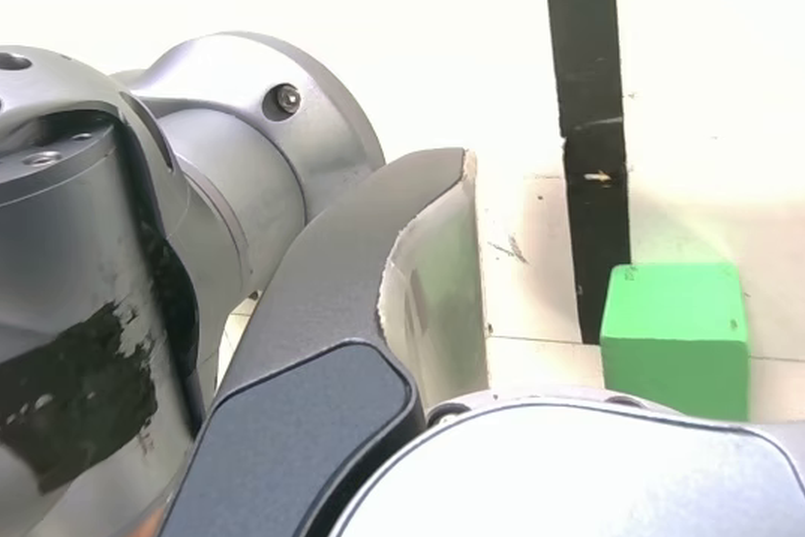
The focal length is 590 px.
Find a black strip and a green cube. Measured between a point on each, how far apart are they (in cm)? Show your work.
Black strip: at (580, 29), depth ≈ 17.0 cm
Green cube: at (675, 341), depth ≈ 16.1 cm
Offset across the image ≈ 9.2 cm
Depth offset = 17.0 − 16.1 = 0.9 cm
Straight-line distance = √(offset across the image² + depth offset²) = √(9.2² + 0.9²) = 9.2 cm
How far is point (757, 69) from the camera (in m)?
0.160
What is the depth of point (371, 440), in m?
0.062
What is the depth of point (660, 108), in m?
0.173
